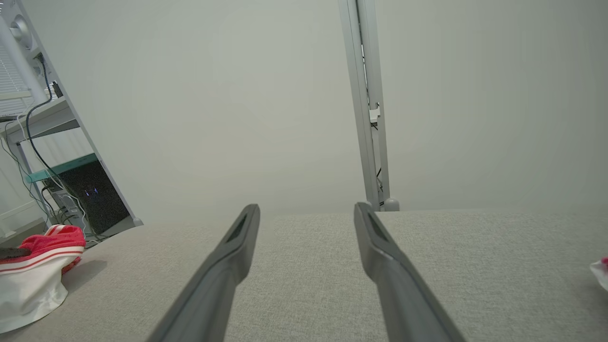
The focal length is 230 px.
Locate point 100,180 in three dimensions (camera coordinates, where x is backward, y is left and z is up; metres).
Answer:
(-1.459, 1.300, 0.058)

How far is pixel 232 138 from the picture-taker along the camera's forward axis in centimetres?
68.4

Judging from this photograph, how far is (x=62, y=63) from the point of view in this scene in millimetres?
724

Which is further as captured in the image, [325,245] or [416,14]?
[416,14]

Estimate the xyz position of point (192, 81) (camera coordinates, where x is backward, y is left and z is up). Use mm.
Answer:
(-640, 307, 299)

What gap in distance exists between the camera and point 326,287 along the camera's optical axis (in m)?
0.24

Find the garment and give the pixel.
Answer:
(38, 266)

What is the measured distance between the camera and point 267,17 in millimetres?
528

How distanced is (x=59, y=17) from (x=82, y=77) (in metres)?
0.18

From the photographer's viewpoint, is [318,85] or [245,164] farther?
[245,164]

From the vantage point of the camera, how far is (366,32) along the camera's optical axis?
497 millimetres

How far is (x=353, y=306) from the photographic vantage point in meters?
0.21

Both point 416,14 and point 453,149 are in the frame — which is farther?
point 453,149

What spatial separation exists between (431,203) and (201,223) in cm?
56.9

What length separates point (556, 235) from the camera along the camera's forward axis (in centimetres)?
24.1

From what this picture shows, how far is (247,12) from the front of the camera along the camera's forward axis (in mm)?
533

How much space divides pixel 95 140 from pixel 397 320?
1.12 meters

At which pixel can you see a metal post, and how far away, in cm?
(360, 104), 55.9 cm

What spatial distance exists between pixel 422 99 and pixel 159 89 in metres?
0.71
